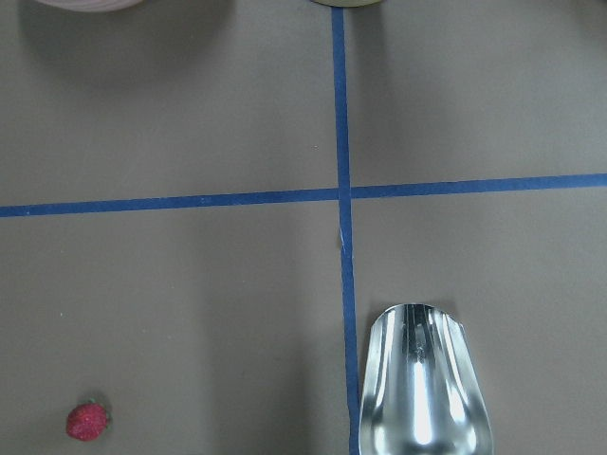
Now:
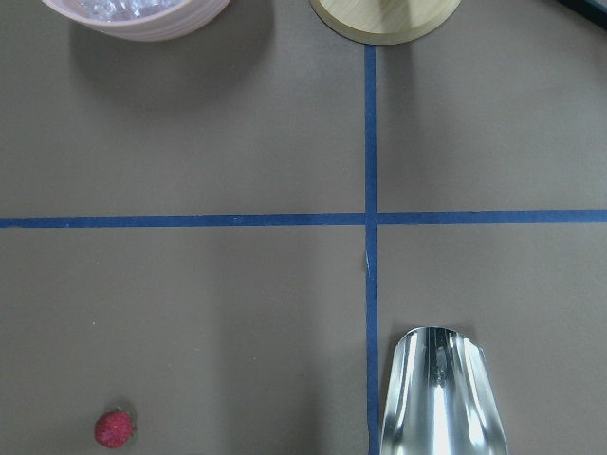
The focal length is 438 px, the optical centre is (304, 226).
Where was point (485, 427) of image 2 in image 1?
[466, 405]
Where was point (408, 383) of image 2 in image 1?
[386, 362]
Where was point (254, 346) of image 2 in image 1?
[228, 331]
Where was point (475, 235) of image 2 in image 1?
[454, 206]
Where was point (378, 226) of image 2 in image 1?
[353, 200]
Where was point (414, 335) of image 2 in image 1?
[392, 312]
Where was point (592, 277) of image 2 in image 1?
[576, 245]
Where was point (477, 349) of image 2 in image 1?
[457, 325]
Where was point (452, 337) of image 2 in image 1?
[431, 314]
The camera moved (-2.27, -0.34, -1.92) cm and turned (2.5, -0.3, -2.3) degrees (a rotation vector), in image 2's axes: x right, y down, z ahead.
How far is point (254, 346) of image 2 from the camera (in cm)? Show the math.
Match in image 1: (228, 331)
Lens distortion: small
Corrected for the turn = (228, 331) rotated by (-2.5, 0.3, 2.3) degrees = (225, 348)
Shift in x = 225 − 254 = -29 px
Pixels from centre = 225 − 304 = -79 px
Depth = (focal length × move right − pixels from centre × move ahead) ÷ shift = (438 × (-2.27) − (-79) × (-1.92)) ÷ (-29) = (-994.26 − 151.68) ÷ (-29) = -1145.94 ÷ (-29) = 39.5 cm
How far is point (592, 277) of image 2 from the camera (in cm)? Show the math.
Match in image 1: (576, 245)
Lens distortion: small
Corrected for the turn = (576, 245) rotated by (-2.5, 0.3, 2.3) degrees = (579, 275)
Shift in x = 579 − 592 = -13 px
Pixels from centre = 579 − 304 = 275 px
Depth = (focal length × move right − pixels from centre × move ahead) ÷ shift = (438 × (-2.27) − 275 × (-1.92)) ÷ (-13) = (-994.26 − (-528)) ÷ (-13) = -466.26 ÷ (-13) = 35.9 cm
